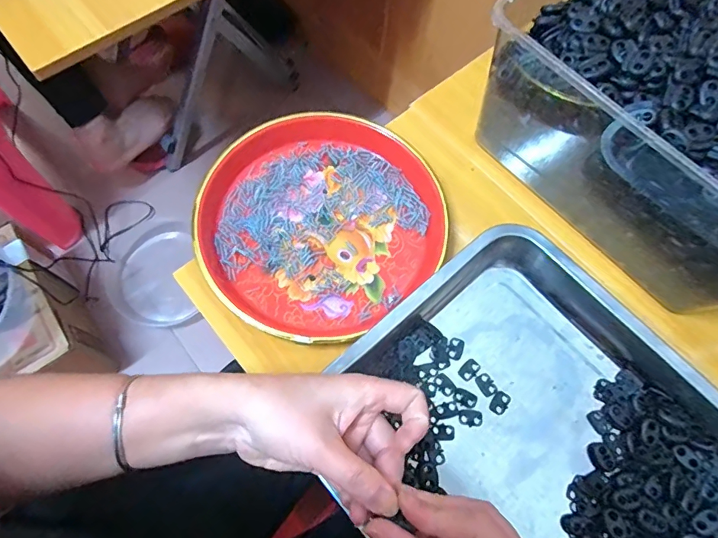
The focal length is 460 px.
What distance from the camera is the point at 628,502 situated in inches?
14.37

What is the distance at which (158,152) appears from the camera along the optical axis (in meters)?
1.06

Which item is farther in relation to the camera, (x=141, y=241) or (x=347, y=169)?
(x=141, y=241)

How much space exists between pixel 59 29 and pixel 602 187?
762 mm

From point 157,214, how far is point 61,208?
0.19 m

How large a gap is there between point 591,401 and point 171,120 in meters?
0.97

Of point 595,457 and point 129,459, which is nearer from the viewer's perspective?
point 129,459

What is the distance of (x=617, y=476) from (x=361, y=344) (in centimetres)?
22.7

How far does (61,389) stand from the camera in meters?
0.28

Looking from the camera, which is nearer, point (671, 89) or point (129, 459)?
point (129, 459)

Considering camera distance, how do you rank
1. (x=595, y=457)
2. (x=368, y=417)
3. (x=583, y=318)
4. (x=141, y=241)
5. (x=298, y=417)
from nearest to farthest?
(x=298, y=417)
(x=368, y=417)
(x=595, y=457)
(x=583, y=318)
(x=141, y=241)

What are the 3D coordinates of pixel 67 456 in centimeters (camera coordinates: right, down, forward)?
(-17.7, 11.4, 26.8)

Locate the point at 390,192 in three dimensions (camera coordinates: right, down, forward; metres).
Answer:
(0.031, -0.076, 0.459)

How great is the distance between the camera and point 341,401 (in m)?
0.27

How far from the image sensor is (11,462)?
25.7 centimetres

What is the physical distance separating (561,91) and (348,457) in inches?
12.60

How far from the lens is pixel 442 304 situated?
420mm

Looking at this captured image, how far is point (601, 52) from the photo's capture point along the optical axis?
1.237 feet

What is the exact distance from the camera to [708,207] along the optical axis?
34.2cm

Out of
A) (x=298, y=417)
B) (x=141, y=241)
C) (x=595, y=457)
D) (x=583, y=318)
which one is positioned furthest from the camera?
(x=141, y=241)

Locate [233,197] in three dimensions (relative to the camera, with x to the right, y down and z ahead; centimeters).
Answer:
(-12.4, -7.0, 44.6)

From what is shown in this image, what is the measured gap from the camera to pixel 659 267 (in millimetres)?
414

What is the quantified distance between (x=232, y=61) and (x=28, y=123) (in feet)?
1.66
